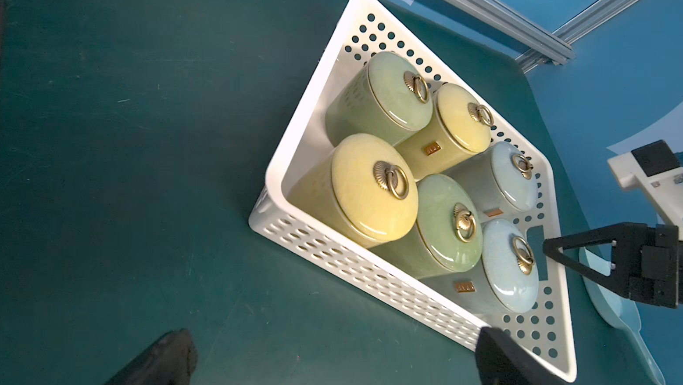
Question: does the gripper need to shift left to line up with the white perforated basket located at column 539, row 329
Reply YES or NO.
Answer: NO

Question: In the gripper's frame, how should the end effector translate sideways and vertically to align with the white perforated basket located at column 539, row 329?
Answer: 20.6cm right; 18.3cm down

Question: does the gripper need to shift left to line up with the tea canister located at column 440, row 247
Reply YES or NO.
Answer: NO

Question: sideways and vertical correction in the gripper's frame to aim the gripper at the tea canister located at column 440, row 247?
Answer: 8.0cm right; 6.7cm down

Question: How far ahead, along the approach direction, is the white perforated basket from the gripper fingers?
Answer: 13.5cm

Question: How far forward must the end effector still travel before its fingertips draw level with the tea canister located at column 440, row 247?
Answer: 11.6cm

